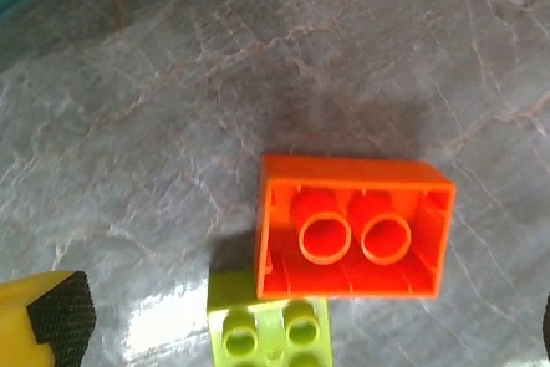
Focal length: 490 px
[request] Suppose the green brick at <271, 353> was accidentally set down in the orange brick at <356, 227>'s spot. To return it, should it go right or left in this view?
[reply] left
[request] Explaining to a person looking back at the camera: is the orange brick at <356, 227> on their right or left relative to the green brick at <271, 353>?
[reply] left
